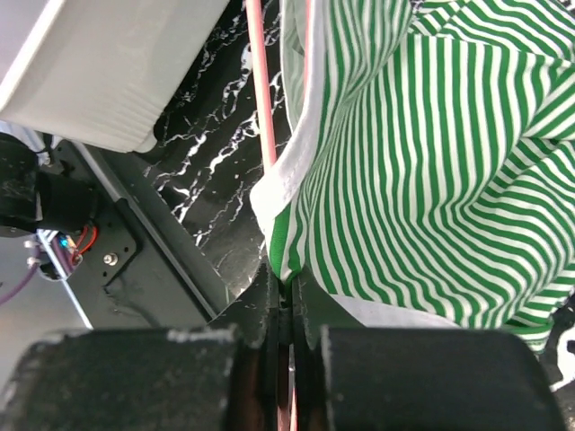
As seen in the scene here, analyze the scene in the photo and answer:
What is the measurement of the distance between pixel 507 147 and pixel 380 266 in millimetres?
122

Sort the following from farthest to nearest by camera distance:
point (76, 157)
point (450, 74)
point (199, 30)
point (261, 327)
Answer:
point (76, 157) > point (199, 30) > point (450, 74) > point (261, 327)

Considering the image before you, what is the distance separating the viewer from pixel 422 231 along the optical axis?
0.858ft

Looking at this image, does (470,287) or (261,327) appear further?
(470,287)

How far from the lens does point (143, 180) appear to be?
0.408 meters

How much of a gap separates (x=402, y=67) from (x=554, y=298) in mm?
195

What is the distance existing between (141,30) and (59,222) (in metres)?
0.215

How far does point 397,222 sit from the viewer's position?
0.266 m

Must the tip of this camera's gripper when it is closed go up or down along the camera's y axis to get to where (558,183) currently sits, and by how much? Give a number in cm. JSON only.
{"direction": "up", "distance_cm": 4.3}

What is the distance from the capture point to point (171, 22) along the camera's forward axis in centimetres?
32.6

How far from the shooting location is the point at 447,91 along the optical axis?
0.257 meters

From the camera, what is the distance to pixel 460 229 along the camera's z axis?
0.836 feet

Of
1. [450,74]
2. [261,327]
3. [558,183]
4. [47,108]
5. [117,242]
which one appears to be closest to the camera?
[261,327]

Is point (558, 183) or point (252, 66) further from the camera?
point (252, 66)

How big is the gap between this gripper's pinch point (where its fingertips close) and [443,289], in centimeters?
14.8

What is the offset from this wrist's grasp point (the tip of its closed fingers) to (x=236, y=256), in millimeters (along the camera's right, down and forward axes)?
(-52, 17, 202)

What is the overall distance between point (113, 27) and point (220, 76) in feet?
0.410

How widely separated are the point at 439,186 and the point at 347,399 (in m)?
0.252

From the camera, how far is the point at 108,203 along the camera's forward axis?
1.345 feet

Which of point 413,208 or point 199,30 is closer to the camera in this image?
point 413,208

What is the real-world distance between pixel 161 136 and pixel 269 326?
377mm

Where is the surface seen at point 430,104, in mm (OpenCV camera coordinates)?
(104, -86, 261)

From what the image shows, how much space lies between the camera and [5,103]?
0.245 m

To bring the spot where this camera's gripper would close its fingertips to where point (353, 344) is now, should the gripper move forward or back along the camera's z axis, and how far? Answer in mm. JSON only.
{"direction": "back", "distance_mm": 116}

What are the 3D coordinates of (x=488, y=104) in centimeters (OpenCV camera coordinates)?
(14.1, -8.2, 24.9)

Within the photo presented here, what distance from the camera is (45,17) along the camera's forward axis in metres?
0.239

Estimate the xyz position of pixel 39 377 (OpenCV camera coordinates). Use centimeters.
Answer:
(-2.2, 1.4, 3.1)
